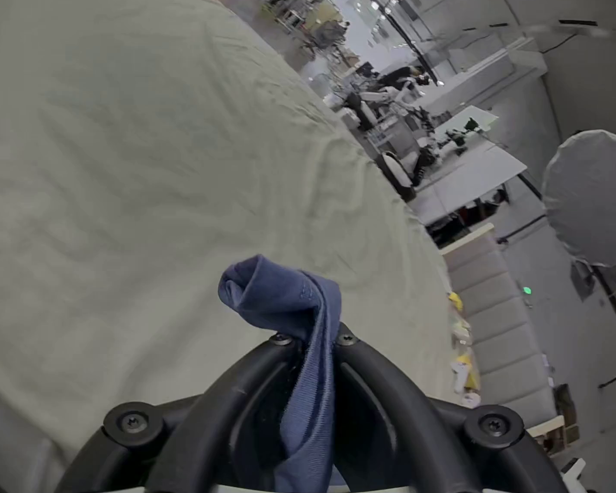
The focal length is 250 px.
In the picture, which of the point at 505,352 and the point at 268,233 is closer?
the point at 268,233

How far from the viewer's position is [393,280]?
615mm

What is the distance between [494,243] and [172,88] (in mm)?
1572

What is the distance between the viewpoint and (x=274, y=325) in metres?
0.102

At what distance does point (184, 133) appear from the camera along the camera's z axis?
10.89 inches

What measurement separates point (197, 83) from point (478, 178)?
345.1 cm

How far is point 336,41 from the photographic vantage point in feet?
12.115

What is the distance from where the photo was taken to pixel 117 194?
0.606 ft

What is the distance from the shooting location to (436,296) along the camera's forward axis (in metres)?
0.917

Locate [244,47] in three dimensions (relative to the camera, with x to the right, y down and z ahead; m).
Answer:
(-0.199, -0.589, 0.560)

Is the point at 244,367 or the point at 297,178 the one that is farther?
the point at 297,178

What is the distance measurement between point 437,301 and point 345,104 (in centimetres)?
360.7

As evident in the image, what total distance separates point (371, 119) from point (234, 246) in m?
4.061

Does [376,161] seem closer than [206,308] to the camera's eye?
No

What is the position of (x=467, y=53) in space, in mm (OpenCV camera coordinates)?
(4491, -5245, 4409)

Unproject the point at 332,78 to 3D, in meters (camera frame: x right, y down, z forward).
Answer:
(0.521, -3.561, 4.418)

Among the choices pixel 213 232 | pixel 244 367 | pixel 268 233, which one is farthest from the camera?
pixel 268 233

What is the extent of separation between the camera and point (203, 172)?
28.2 cm

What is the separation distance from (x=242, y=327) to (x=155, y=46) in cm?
47.6

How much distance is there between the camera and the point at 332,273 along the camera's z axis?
40.7 centimetres

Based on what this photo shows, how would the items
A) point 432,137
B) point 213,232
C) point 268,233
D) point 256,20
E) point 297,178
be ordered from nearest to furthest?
point 213,232 < point 268,233 < point 297,178 < point 432,137 < point 256,20

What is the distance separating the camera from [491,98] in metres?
4.199

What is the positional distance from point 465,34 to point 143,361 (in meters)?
8.703
